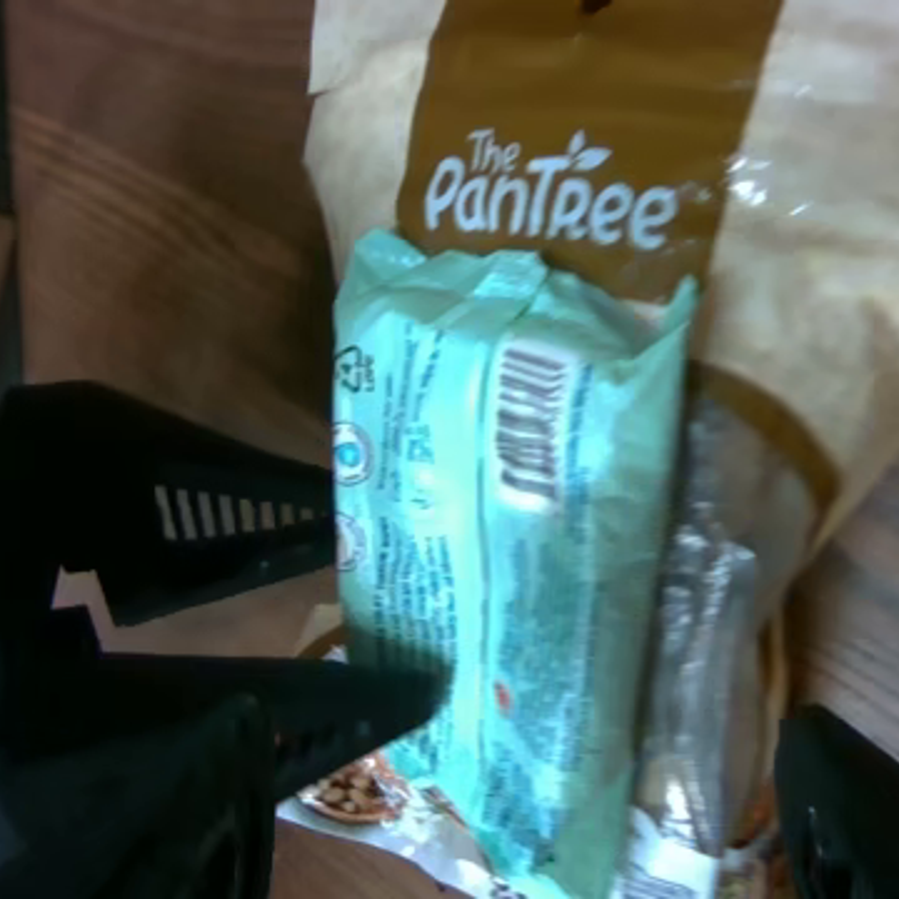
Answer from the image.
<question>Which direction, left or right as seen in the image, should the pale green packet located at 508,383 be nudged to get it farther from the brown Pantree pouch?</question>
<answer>left</answer>
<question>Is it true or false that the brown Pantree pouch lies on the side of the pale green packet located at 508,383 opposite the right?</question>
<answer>false</answer>
